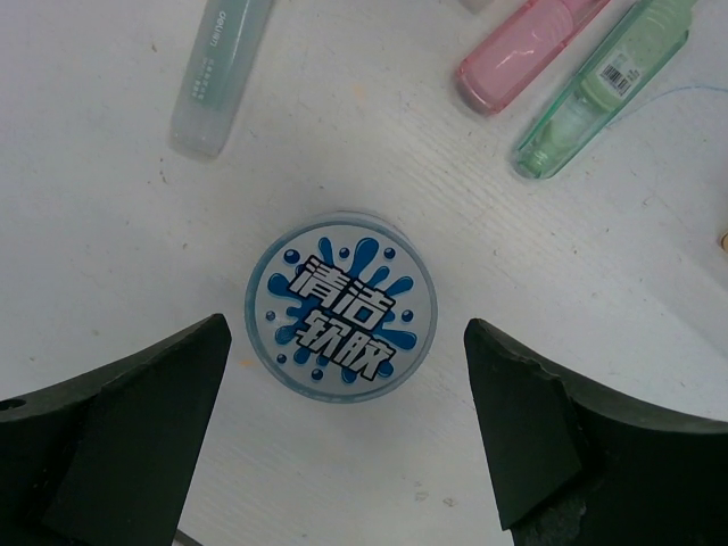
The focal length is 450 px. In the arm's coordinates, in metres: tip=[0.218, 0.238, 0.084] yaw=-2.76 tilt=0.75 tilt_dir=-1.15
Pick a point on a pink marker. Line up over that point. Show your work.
Pink marker: pixel (494, 74)
Spot straight below the gripper: (345, 329)
Gap right in the image ≈ 0.057 m
Gap up in the image ≈ 0.097 m
Image right, in the arm's axes = (cos(yaw), sin(yaw)) = (cos(-2.76), sin(-2.76)) = (-0.928, -0.372)
Image up, in the arm's axes = (-sin(yaw), cos(yaw)) = (0.372, -0.928)
Move = gap right × image right + gap up × image up = 0.057 × (-0.928, -0.372) + 0.097 × (0.372, -0.928) = (-0.017, -0.111) m
Target = tip + move = (0.218, 0.238) + (-0.017, -0.111) = (0.201, 0.127) m
Length of the move = √((-0.017)² + (-0.111)²) = 0.112 m
Lined up before the move (within 0.02 m)? 0.112 ≥ 0.02, so no
